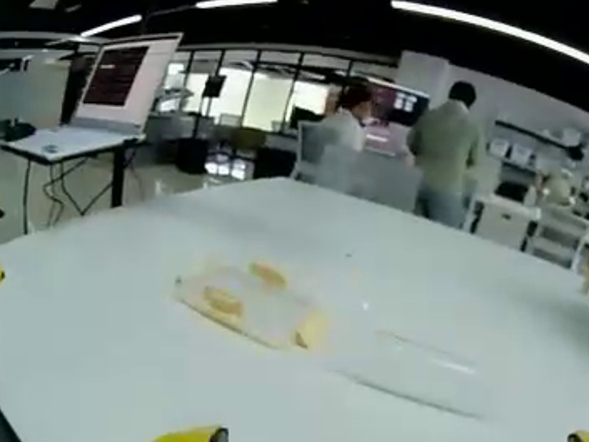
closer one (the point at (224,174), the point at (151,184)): the point at (151,184)
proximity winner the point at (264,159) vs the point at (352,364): the point at (352,364)
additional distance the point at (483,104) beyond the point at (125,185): 1.14 m
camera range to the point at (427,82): 5.44 m
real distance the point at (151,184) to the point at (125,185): 0.34 m
